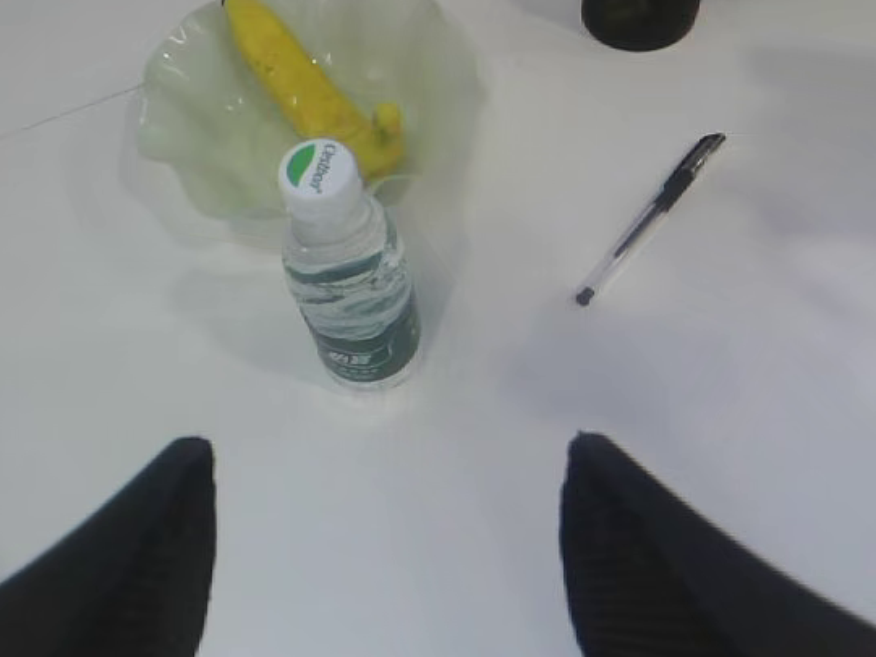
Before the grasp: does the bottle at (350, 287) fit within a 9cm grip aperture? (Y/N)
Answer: Y
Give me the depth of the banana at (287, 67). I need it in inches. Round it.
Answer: about 21in
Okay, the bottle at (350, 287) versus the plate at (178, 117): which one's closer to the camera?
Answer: the bottle
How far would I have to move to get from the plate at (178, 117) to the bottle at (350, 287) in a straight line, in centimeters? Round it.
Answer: about 24cm
